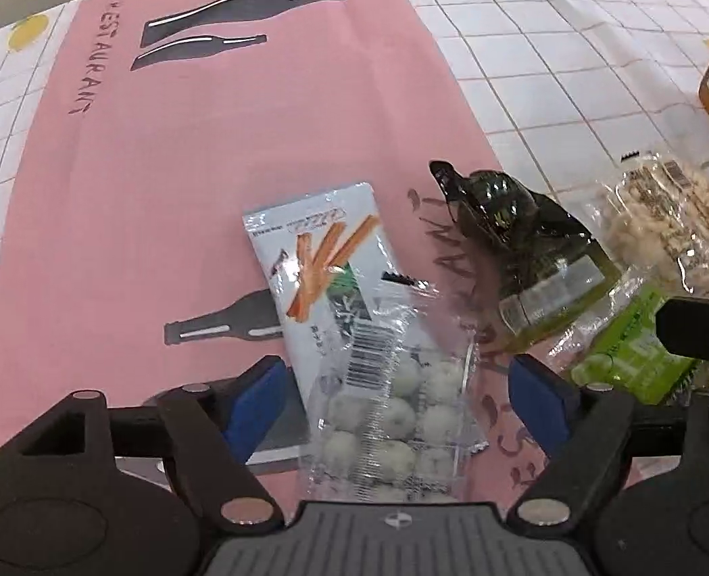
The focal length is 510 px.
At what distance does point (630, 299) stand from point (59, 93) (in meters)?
0.387

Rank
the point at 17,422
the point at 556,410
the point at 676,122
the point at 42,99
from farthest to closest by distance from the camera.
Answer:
the point at 42,99 → the point at 676,122 → the point at 17,422 → the point at 556,410

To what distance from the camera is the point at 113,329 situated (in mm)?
218

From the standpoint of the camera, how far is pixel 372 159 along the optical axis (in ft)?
0.855

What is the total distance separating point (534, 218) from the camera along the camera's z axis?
0.688ft

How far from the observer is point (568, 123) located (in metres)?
0.273

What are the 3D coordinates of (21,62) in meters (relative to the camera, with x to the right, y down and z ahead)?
(-0.296, -0.186, 0.337)

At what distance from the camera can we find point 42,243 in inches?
9.57

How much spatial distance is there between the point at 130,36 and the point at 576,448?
1.337ft

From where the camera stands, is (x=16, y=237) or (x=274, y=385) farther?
(x=16, y=237)

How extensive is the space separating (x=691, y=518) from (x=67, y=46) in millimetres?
469

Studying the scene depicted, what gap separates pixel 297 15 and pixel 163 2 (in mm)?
133

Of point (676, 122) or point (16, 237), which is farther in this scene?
point (676, 122)

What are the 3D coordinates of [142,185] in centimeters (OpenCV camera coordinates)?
(-11.9, -5.4, 25.9)

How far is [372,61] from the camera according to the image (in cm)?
30.3

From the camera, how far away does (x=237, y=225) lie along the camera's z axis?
0.244 m

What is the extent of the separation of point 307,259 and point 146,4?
31.7 cm

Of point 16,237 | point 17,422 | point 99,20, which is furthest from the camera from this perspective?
point 99,20

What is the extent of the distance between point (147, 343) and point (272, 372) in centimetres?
11.4

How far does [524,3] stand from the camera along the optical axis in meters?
0.341

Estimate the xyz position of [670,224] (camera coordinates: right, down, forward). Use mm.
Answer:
(154, -29, 210)

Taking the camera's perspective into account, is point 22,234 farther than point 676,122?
No

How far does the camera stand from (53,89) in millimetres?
310
